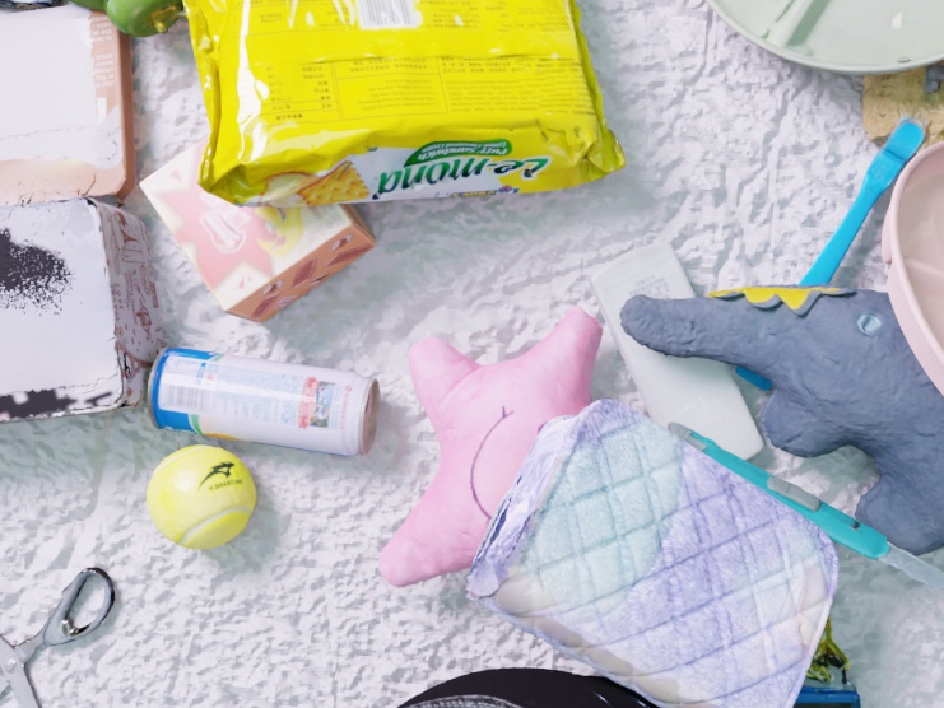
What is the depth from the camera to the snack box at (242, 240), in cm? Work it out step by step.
Opposite edges: (196, 145), (301, 297)
True span across the view ≈ 11.3 cm
Apparent span = sqrt((301 - 196)^2 + (297 - 145)^2) = 185 px
Focal length ≈ 1170 px
Depth = focal length * true span / apparent span = 1170 * 11.3 / 185 = 71.5 cm
